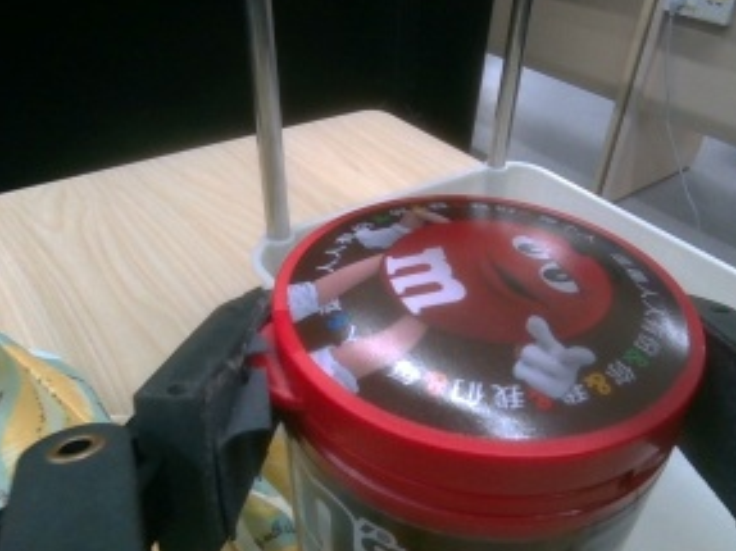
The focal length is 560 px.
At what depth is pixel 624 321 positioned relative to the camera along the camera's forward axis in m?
0.079

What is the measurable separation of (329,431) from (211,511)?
0.056 feet

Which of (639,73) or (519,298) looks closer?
(519,298)

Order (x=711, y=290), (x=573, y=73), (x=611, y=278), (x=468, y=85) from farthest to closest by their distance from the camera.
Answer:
1. (x=573, y=73)
2. (x=468, y=85)
3. (x=711, y=290)
4. (x=611, y=278)

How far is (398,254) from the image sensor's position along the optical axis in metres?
0.091

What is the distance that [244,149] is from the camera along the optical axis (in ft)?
1.812

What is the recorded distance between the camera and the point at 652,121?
5.090 ft

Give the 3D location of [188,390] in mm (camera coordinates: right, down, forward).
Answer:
(-21, 14, 67)

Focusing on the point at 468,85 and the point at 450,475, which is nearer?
the point at 450,475

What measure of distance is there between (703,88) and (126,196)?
4.612 feet

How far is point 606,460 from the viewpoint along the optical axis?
6.2 cm

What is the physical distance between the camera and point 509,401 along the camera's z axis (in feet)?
0.219

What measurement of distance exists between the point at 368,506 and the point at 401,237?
4.4cm

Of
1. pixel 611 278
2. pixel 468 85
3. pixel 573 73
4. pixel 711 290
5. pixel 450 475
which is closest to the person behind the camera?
pixel 450 475

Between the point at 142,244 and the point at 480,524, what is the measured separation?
402 mm

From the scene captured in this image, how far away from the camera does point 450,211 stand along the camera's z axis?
10.7cm

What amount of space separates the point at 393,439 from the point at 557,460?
0.019 metres

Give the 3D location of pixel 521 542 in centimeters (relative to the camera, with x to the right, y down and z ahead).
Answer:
(1.9, 3.3, 6.7)

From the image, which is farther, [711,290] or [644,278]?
[711,290]

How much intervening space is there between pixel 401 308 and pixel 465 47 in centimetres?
121.6

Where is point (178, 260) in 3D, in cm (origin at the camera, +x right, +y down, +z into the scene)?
(-13.3, -1.1, 40.8)

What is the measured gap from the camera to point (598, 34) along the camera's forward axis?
148.8cm

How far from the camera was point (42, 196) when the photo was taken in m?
0.477
